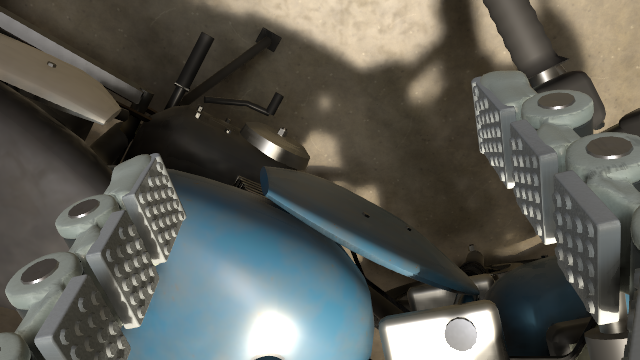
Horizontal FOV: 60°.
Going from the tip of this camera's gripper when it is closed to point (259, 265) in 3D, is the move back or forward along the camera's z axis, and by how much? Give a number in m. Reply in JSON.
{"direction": "forward", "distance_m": 0.417}

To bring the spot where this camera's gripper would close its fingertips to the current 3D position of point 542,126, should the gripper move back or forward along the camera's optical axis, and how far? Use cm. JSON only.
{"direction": "back", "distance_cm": 3.2}

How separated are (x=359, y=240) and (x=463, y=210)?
985mm

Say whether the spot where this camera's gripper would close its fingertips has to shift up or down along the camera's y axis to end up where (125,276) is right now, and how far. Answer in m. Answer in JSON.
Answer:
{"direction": "down", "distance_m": 0.025}

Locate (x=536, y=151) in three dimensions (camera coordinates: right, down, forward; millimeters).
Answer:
(43, -6, 110)

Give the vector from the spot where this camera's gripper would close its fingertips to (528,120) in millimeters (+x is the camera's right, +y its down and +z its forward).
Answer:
(46, -10, -26)

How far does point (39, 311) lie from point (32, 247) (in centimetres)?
52.9

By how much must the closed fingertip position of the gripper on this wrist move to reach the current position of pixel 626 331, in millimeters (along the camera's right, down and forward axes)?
(241, 122, 291)

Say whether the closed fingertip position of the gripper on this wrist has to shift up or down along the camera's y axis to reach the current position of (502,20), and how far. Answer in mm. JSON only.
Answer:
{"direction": "up", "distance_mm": 126}

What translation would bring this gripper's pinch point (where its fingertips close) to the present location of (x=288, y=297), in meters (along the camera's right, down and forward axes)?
(-0.032, 0.121, 0.413)

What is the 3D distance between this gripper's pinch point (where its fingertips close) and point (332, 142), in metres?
1.30

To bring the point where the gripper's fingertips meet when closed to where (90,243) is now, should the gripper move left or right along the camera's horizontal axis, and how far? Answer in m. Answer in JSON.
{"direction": "left", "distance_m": 0.050}

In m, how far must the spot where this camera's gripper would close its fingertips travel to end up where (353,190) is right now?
1.38

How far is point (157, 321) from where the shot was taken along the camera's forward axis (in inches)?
22.85

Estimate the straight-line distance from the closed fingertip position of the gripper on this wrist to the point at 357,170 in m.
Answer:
1.34

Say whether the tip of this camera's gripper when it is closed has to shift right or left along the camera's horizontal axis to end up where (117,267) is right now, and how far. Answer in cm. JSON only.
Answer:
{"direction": "left", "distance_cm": 4.5}

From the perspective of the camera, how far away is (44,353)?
0.325 ft

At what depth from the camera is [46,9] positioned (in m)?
1.28

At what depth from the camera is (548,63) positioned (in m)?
0.44

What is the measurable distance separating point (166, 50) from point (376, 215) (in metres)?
0.79
